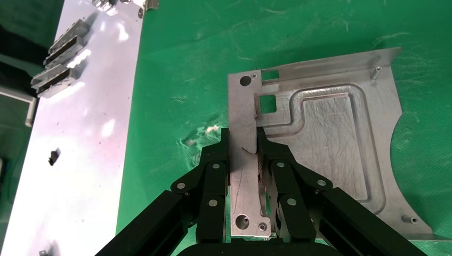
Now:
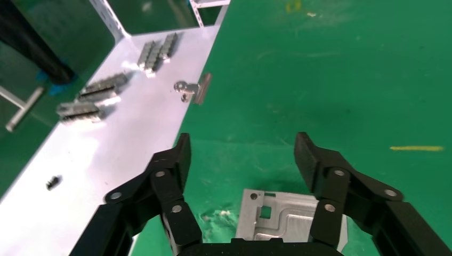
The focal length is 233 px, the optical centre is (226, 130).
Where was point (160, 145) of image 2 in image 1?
hidden
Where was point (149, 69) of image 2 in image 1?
[106, 4]
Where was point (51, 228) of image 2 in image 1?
[65, 200]
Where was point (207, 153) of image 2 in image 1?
[175, 64]
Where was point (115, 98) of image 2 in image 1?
[84, 52]
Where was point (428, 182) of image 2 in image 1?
out of view
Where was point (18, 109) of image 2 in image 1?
[28, 104]
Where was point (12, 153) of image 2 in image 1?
hidden
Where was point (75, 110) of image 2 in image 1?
[47, 78]
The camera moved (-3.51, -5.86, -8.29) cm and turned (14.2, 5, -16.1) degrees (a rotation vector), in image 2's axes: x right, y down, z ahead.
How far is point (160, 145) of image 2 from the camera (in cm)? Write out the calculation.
In image 1: hidden, so can't triangulate
Depth by eye ~ 51.9 cm
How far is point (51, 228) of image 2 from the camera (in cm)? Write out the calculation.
In image 1: (65, 200)
Lens distortion: small
With the camera's turn undone = (65, 200) rotated by (-14.2, -5, 16.1) degrees = (-9, 215)
Disparity in x = -9 - 51 = -60 px
Pixels from centre = -9 - 226 = -235 px
Depth = (focal length * move right - pixels from centre * move ahead) / disparity = (233 * (-3.51) - (-235) * (-8.29)) / (-60) = (-817.83 - 1948.15) / (-60) = -2765.98 / (-60) = 46.1 cm
